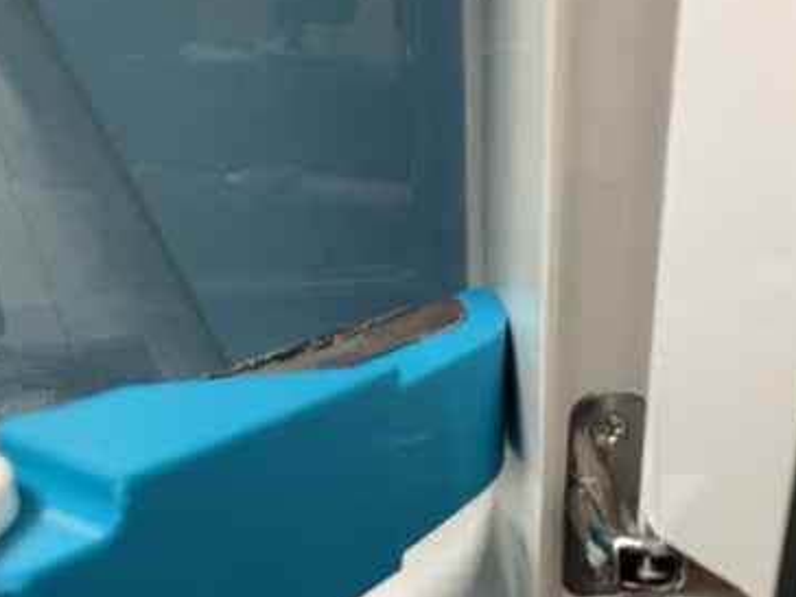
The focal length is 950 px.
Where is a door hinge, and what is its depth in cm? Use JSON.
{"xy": [609, 523], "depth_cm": 13.8}
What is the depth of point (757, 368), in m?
0.110
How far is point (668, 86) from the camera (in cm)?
11.7
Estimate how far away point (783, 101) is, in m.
0.099
